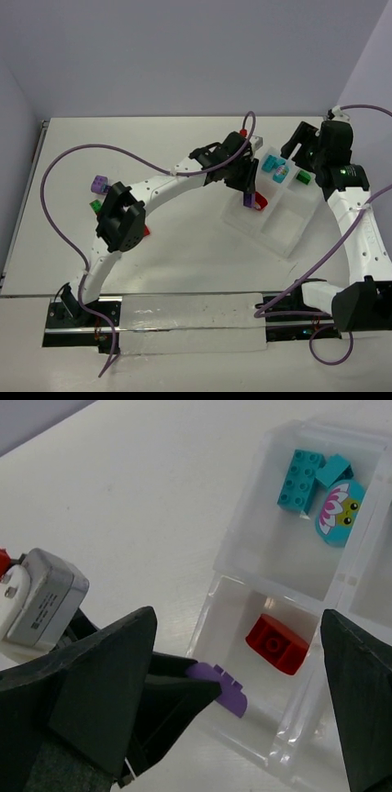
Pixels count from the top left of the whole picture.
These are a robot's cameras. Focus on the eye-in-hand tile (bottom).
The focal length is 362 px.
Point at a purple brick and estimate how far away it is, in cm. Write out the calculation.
Position in the image: (233, 699)
Endpoints: (196, 663), (246, 709)
Apparent size = √((246 - 196)² + (709 - 663)²) = 68 px
True size ≈ 6.0 cm
Distance from the camera = focal length · true size / apparent size = 362 · 6.0 / 68 = 31.9 cm
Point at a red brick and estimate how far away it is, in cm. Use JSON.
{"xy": [276, 643], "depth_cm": 35.7}
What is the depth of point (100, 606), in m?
0.493
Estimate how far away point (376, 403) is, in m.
0.374
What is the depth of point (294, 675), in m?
0.384
